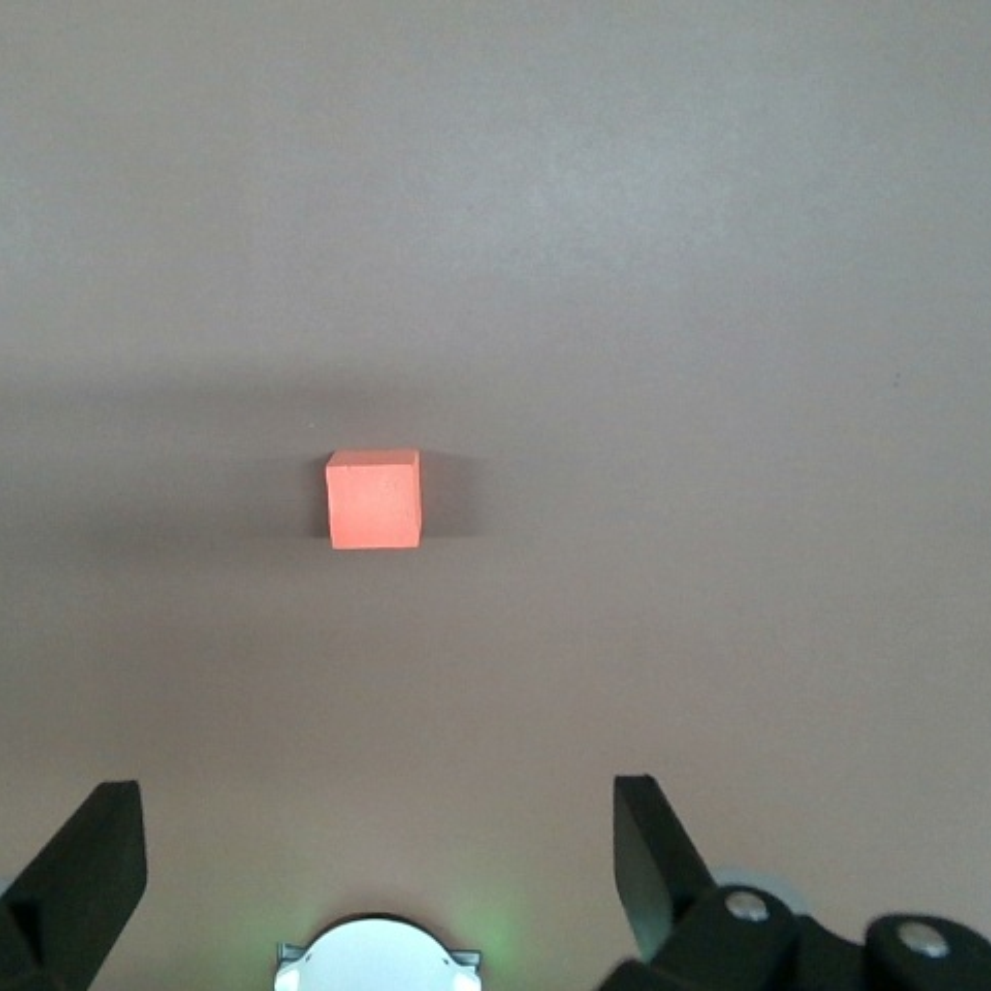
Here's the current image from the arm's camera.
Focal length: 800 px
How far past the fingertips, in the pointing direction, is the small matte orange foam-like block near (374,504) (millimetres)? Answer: about 392 millimetres
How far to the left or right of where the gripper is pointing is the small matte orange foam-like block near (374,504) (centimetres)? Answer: 2.5 centimetres left
